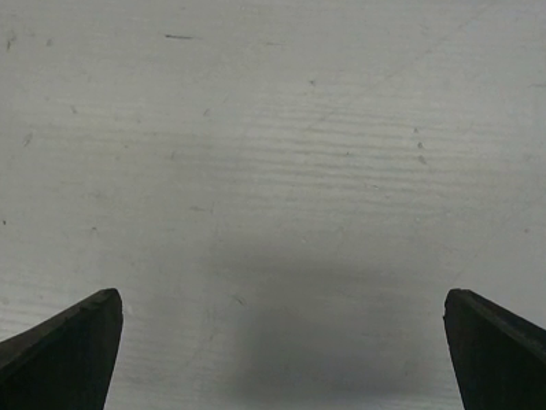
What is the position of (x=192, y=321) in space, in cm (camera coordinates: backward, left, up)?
(-19.4, 2.9, -4.2)

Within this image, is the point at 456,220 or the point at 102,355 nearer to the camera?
the point at 102,355

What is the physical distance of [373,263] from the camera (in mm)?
190

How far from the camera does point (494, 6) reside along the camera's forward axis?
0.19 metres

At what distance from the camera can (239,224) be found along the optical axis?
0.638 ft

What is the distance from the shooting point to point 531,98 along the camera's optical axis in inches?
7.41

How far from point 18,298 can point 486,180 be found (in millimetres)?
175

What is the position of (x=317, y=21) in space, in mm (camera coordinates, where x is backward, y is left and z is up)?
(-195, -16, 66)

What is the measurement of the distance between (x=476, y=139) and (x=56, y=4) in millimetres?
160

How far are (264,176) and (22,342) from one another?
10.7cm

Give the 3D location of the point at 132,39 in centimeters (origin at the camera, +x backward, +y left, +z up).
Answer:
(-20.0, 5.1, 6.0)

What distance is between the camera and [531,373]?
9.4 cm

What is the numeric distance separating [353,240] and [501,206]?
0.176 feet

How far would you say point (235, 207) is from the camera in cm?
19.5

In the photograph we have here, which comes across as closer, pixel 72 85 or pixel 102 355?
pixel 102 355

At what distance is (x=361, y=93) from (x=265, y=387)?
0.362 ft

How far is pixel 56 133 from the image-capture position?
20.1 cm

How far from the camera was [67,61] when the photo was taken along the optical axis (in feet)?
0.66

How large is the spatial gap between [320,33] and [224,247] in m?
0.08

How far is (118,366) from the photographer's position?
0.20 meters
